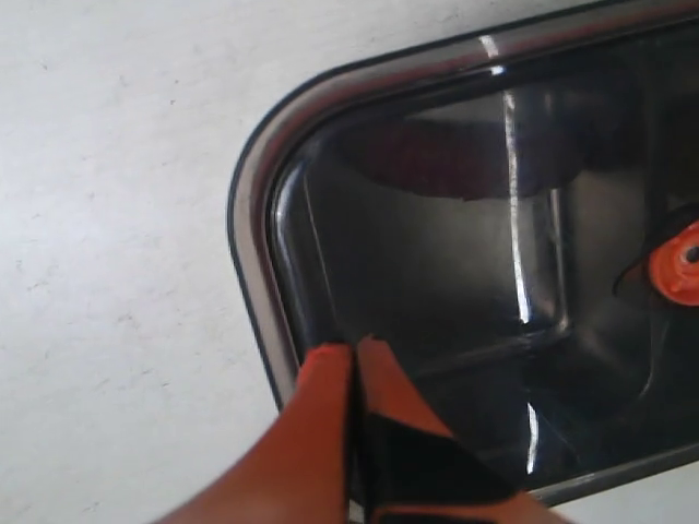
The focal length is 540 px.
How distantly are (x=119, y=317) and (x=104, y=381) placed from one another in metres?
0.030

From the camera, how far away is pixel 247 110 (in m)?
0.195

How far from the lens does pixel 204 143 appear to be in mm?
197

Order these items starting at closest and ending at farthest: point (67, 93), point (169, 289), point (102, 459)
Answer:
point (67, 93) → point (169, 289) → point (102, 459)

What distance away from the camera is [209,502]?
0.062 meters

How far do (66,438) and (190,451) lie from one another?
5.1 centimetres

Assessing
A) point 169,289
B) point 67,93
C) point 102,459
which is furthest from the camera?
point 102,459

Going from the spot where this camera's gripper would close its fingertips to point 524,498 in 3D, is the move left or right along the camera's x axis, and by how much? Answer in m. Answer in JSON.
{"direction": "right", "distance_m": 0.019}

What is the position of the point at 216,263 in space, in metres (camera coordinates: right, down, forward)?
(-0.051, 0.010, 0.211)

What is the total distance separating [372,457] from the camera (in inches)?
2.89

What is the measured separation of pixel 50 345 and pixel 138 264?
1.92 inches

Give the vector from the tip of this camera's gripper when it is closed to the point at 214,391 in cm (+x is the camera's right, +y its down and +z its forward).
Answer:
(-5.8, 3.3, 10.9)

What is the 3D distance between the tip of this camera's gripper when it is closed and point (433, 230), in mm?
103

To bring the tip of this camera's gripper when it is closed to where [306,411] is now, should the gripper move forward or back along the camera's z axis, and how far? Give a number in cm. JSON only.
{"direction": "back", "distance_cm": 3.4}

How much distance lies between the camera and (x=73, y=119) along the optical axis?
0.189 m

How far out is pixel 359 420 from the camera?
0.327ft

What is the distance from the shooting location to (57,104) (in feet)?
0.613

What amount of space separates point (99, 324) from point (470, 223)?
0.151 metres

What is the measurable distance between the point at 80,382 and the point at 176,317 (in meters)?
0.048

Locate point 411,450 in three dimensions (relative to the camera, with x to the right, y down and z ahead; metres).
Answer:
(0.009, 0.029, 0.074)

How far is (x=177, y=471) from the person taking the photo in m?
0.239

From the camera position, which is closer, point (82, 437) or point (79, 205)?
point (79, 205)

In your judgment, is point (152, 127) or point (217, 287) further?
point (217, 287)

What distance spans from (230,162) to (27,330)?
10.3cm

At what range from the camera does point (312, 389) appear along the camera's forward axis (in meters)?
0.092

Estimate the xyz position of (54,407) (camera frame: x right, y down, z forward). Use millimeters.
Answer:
(-120, 70, 222)

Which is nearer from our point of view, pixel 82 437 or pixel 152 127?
pixel 152 127
